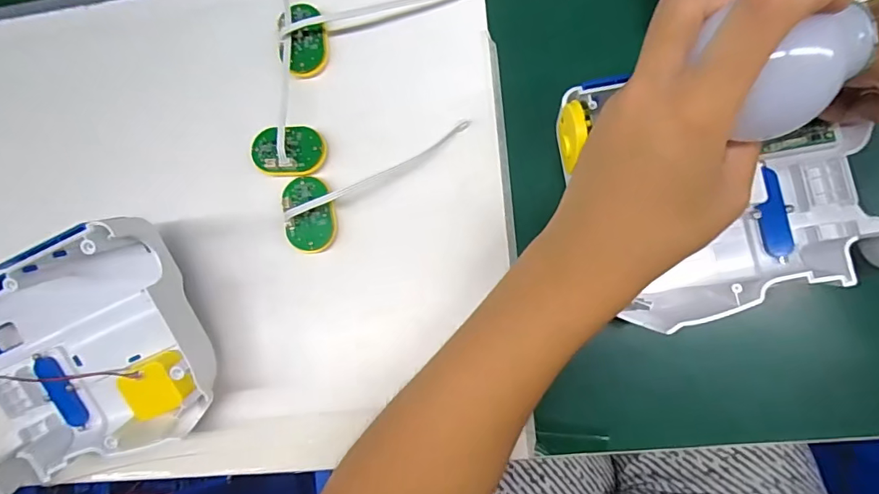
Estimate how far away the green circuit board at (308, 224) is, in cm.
33.2
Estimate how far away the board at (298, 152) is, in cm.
33.8
